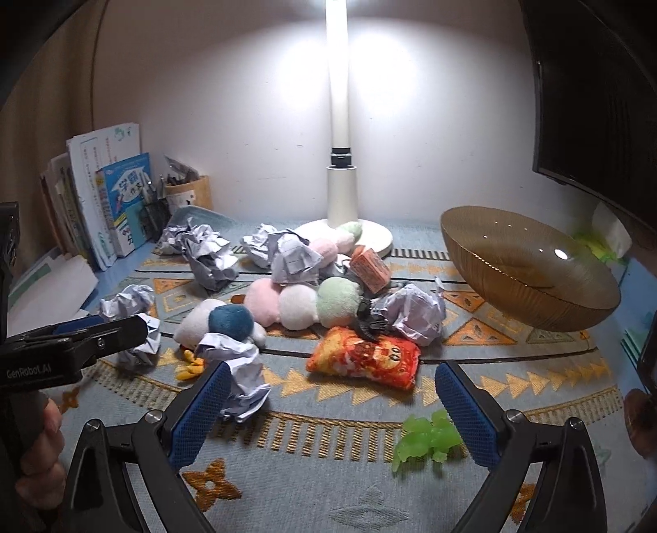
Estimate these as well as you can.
Taking 90 mm as the threshold, is point [255, 428] beyond it from the camera?
Options: No | Yes
Yes

Identify whichever of point [534, 284] and point [237, 126] lies farther from the camera.
Options: point [237, 126] | point [534, 284]
point [237, 126]

Say the depth of point [311, 101].
Options: 720 mm | 349 mm | 243 mm | 501 mm
349 mm

How far into the scene is point [201, 239], counting from the camera?
Options: 202 mm | 354 mm
354 mm

